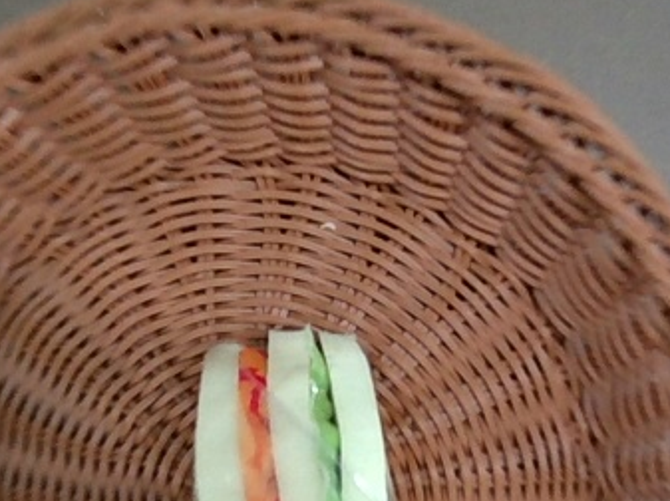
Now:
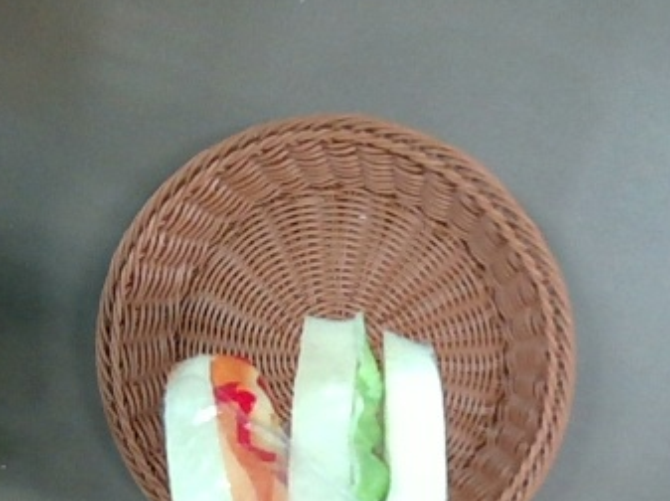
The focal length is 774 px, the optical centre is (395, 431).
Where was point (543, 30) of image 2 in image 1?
out of view
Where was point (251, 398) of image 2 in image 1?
moved
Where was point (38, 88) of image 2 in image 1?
out of view
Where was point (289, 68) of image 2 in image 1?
out of view
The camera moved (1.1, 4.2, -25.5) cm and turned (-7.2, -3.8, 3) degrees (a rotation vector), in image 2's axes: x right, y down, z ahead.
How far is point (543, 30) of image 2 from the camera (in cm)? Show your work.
Same point in image 1: out of view, so can't triangulate
Estimated depth ≈ 46.5 cm
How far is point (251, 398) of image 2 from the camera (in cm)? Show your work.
Same point in image 1: it moved, so can't triangulate
Estimated depth ≈ 15.6 cm
